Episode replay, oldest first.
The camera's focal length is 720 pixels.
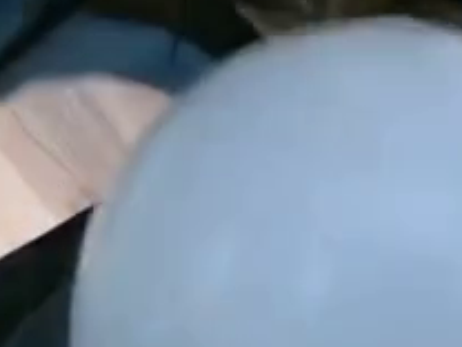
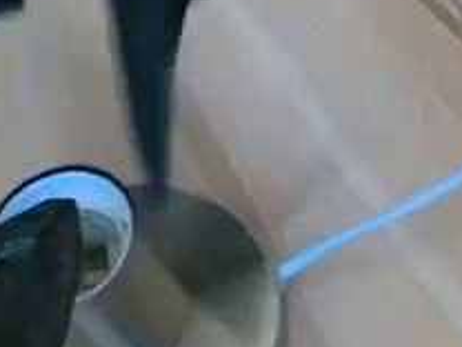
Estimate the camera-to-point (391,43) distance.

Around 11.6in.

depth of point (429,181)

About 10.3in from the camera.

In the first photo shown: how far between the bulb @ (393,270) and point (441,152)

Estimated: 0.4in.

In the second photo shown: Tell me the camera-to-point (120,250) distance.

7.2in or so.

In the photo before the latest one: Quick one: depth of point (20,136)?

The depth is 9.0in.

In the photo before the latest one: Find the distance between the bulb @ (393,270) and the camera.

About 2.5in.

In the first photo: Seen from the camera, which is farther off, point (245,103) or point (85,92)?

Point (85,92) is deeper.

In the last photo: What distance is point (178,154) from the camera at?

Maybe 11.4in.

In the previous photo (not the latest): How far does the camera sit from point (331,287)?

2.5in, roughly.

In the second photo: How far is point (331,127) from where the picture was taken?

Roughly 11.1in from the viewpoint.

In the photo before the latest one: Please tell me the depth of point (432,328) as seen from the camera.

2.4in or so.

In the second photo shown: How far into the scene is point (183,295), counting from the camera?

It's 9.6in away.

